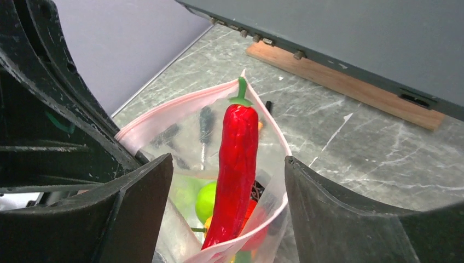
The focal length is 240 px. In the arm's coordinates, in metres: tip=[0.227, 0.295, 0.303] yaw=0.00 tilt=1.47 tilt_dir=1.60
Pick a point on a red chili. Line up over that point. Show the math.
Red chili: pixel (239, 143)
Spot straight below the gripper: (247, 186)
Offset right in the picture: about 0.001 m
Offset up in the picture: about 0.024 m
Picture right, in the arm's axes = (cos(yaw), sin(yaw)) = (cos(0.00), sin(0.00)) = (1.000, 0.000)
Picture up, in the arm's axes = (-sin(yaw), cos(yaw)) = (0.000, 1.000)
Move = offset right * picture right + offset up * picture up = 0.001 * (1.000, 0.000) + 0.024 * (0.000, 1.000) = (0.001, 0.024) m
Goal = tip + move = (0.227, 0.295) + (0.001, 0.024) = (0.228, 0.319) m
Length of the move = sqrt(0.001^2 + 0.024^2) = 0.024 m
Lined up already (within 0.02 m)? 0.024 >= 0.02, so no
